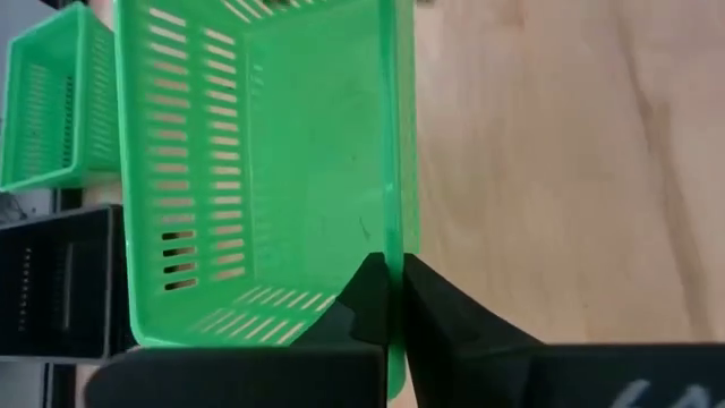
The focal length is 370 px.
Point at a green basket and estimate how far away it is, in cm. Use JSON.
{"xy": [61, 105], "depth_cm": 37.5}
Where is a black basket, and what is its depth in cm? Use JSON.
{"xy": [64, 292], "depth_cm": 34.8}
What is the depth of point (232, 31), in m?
0.178
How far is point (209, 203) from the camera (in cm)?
16.9
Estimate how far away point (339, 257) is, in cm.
17.0
